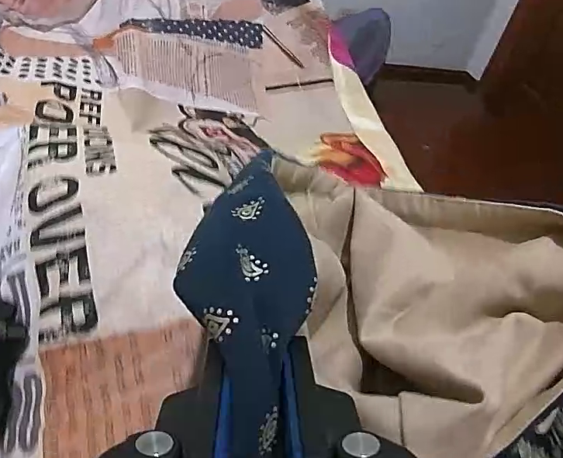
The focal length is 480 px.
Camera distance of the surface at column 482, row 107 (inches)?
81.3
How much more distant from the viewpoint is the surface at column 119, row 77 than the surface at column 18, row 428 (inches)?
10.4
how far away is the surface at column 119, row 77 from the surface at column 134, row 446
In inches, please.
19.3
